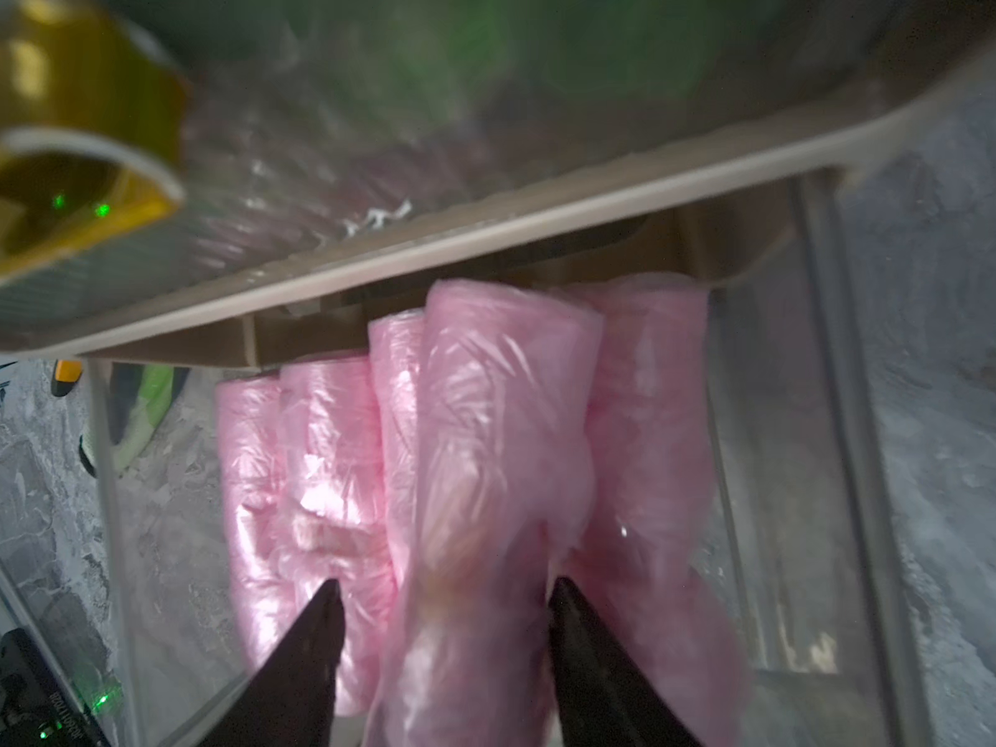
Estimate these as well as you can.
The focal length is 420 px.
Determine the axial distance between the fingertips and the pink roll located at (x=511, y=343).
Roughly 2.0 centimeters ahead of the tips.
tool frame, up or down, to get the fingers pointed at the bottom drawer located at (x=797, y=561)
Go down.
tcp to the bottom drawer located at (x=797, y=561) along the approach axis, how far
It's 6.4 centimeters.
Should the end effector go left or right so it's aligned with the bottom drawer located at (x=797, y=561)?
Right for the bottom drawer located at (x=797, y=561).
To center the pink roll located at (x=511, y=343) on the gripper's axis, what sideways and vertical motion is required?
Shift 1.3 centimeters to the right and 5.2 centimeters up.
